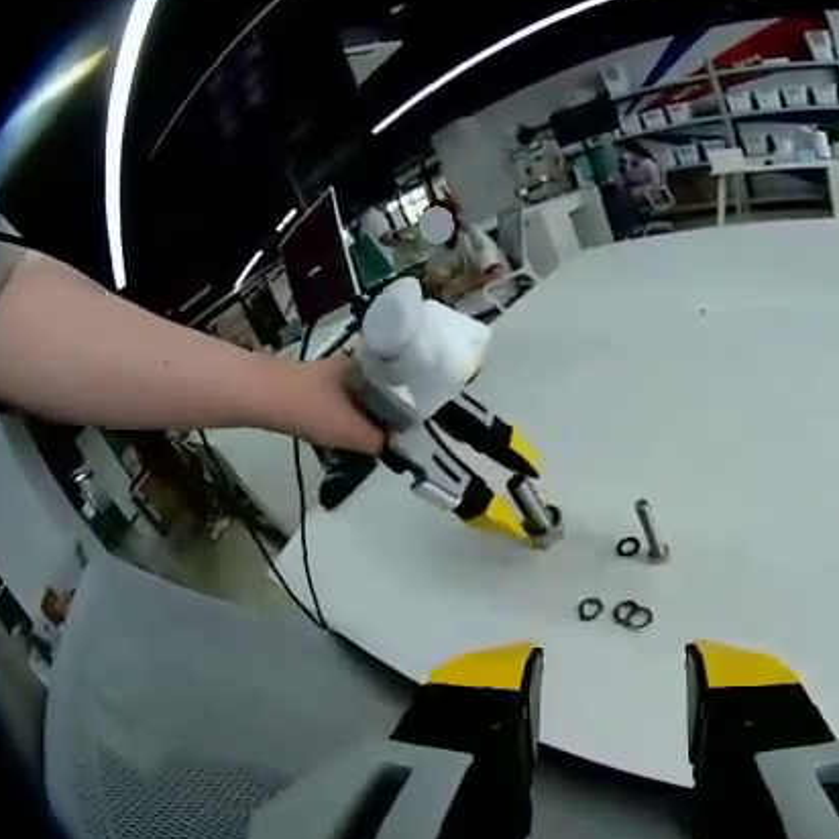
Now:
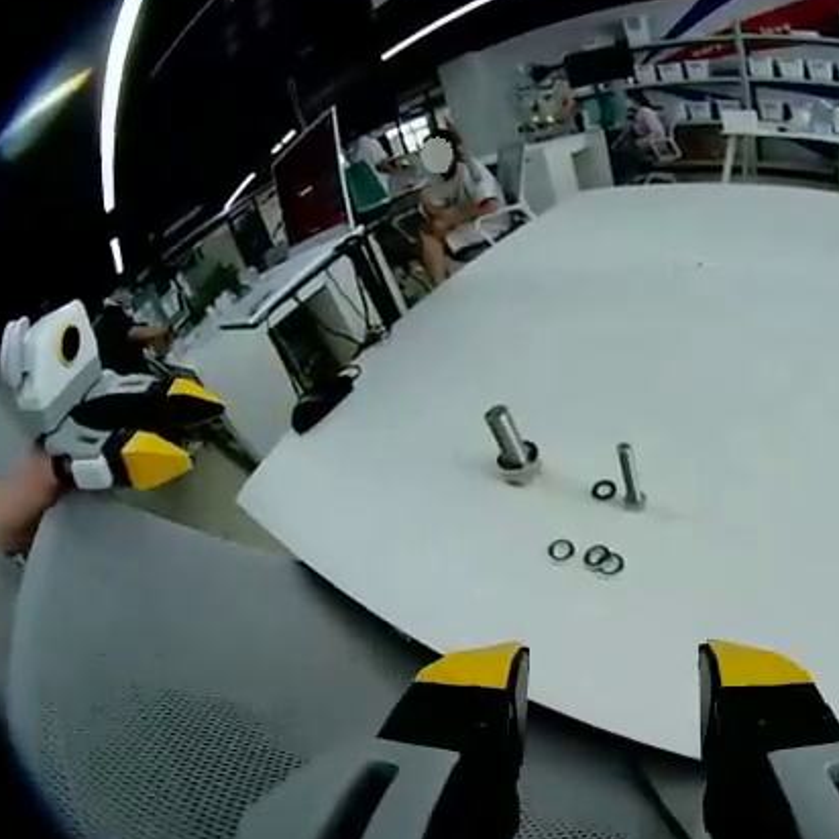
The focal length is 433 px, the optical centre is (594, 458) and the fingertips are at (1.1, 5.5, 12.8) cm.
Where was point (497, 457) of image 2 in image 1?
[521, 523]
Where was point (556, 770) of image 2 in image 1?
[591, 817]
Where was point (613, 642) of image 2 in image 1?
[645, 692]
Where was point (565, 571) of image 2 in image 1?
[595, 628]
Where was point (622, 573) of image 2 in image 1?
[651, 625]
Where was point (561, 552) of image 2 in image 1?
[590, 610]
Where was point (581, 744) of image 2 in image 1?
[616, 792]
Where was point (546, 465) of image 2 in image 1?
[569, 527]
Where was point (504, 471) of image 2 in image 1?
[528, 536]
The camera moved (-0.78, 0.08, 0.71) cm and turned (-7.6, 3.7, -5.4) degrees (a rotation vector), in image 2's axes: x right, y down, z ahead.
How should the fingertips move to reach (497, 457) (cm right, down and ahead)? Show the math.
Same point in image 1: (521, 523)
Lens distortion: small
Corrected for the turn = (521, 523) rotated by (7.6, -3.7, 5.4) degrees = (490, 457)
Parallax in x = 490 − 497 = -7 px, too small to triangulate
Estimated depth ≈ 35.3 cm
Right of the camera = (x − centre x) × depth / focal length = (497 − 594) × 35.3 / 433 = -7.9 cm
Down from the camera = (y − centre y) × depth / focal length = (457 − 458) × 35.3 / 433 = -0.1 cm
From the fingertips = (right, down, depth) − fingertips = (-7.9, -0.1, 35.3) − (1.1, 5.5, 12.8) = (-9.0, -5.6, 22.5) cm
Between the fingers? no
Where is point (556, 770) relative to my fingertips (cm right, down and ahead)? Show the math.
Same point in image 1: (591, 817)
Lens distortion: too large to triangulate
Estimated depth ≈ 20.0 cm
Right of the camera ≈ -2.1 cm
Down from the camera ≈ 17.9 cm
From the fingertips = (right, down, depth) − fingertips = (-2.1, 17.9, 20.0) − (1.1, 5.5, 12.8) = (-3.2, 12.4, 7.2) cm
Between the fingers? no
